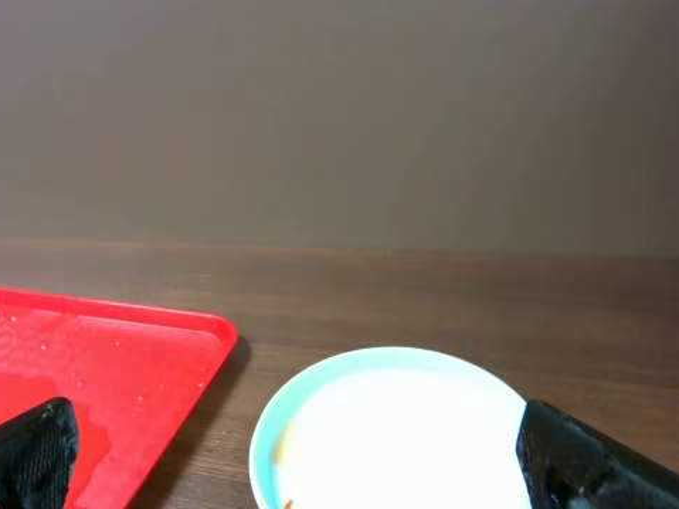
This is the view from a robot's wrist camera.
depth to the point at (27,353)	41 cm.
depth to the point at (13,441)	7 cm.
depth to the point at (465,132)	56 cm.
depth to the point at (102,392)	37 cm.
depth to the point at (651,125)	54 cm.
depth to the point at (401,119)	56 cm.
